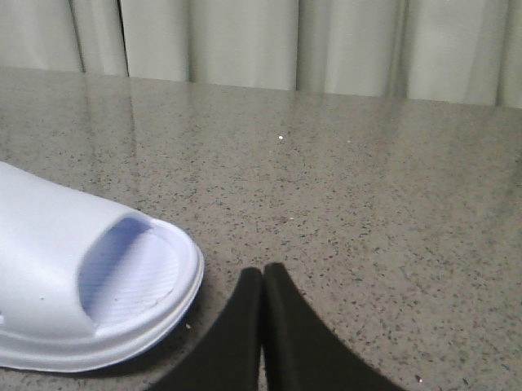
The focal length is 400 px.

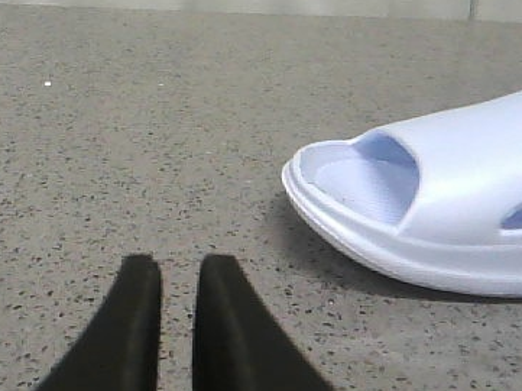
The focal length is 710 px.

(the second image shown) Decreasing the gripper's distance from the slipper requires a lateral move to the right.
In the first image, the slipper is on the left.
